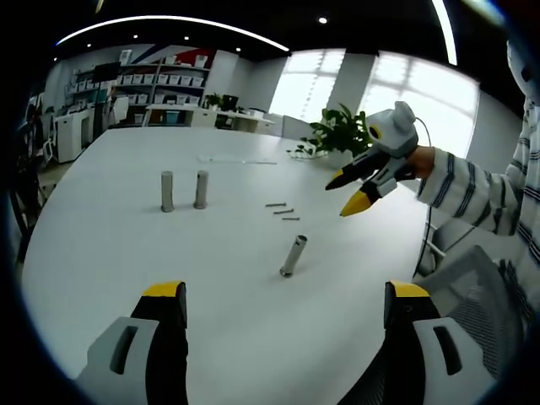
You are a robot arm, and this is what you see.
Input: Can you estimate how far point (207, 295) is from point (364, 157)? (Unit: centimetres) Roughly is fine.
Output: around 31 centimetres
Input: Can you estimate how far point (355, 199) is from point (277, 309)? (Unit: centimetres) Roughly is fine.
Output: around 19 centimetres
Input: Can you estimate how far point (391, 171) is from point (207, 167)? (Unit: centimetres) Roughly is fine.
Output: around 43 centimetres
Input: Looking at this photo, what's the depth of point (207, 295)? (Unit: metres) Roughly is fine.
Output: around 0.17 metres
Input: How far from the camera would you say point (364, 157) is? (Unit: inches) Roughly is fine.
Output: around 11 inches
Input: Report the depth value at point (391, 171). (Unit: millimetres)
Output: around 226 millimetres
